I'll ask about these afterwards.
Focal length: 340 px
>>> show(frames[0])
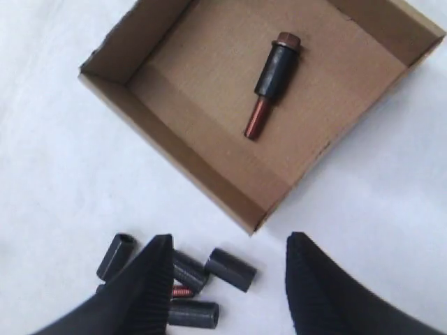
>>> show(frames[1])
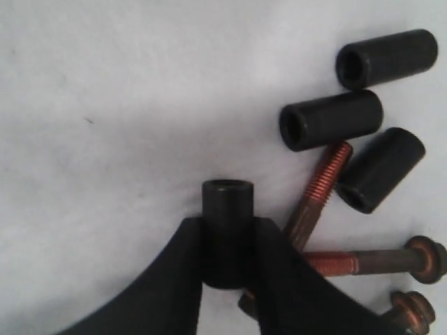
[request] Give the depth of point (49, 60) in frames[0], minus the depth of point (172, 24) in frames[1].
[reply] 7.2 in
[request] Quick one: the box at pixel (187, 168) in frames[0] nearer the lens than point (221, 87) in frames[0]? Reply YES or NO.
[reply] YES
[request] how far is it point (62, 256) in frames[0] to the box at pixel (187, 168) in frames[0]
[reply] 6.2 in
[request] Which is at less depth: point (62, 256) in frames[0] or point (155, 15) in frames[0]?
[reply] point (155, 15) in frames[0]
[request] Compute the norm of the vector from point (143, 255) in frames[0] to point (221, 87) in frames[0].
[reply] 6.9 in
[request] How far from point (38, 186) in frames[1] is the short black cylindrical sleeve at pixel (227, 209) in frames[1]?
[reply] 2.2 in
